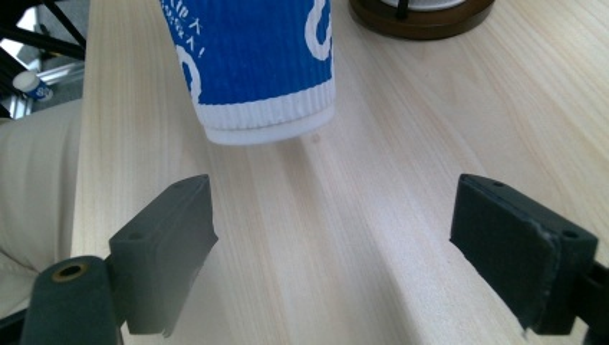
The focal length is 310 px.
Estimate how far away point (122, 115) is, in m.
0.21
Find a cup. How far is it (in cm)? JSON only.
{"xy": [254, 43], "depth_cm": 9.7}
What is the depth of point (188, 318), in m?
0.15
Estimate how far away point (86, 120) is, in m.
0.22
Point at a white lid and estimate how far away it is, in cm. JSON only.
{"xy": [26, 82], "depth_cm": 117.7}
